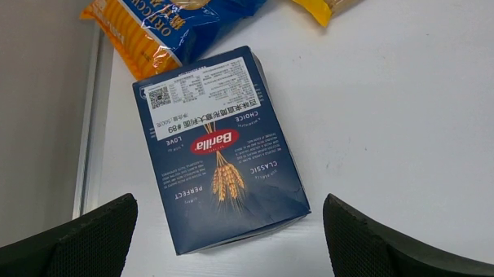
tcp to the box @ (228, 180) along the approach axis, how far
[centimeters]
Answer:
10.6 centimeters.
